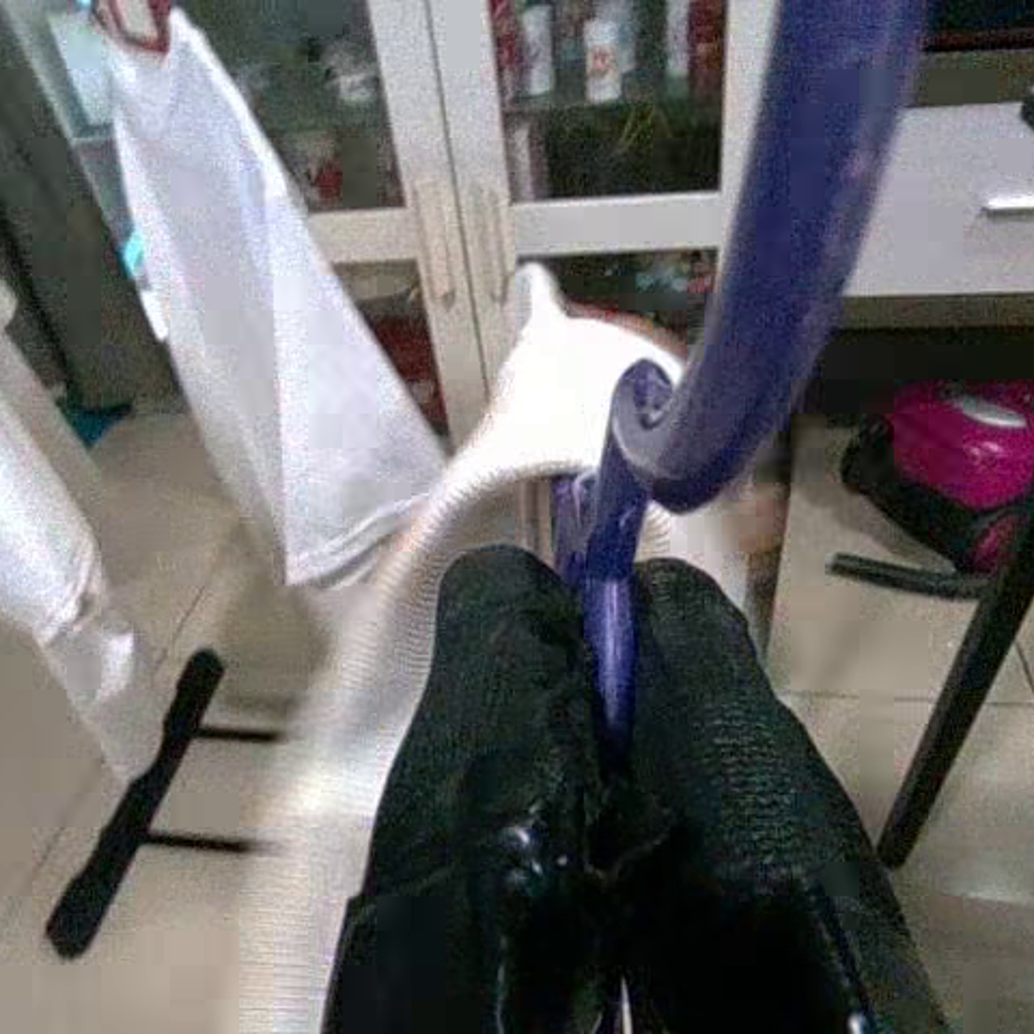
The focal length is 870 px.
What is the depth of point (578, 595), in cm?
8.2
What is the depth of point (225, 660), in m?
1.128
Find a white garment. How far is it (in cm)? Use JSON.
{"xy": [326, 453], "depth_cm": 43.0}
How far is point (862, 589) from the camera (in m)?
1.087
